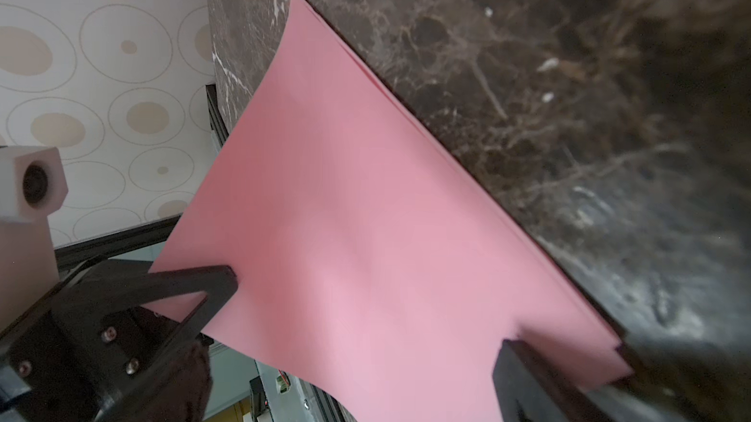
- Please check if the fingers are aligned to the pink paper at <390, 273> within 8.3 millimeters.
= Nope.
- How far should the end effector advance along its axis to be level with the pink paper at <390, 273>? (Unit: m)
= 0.046
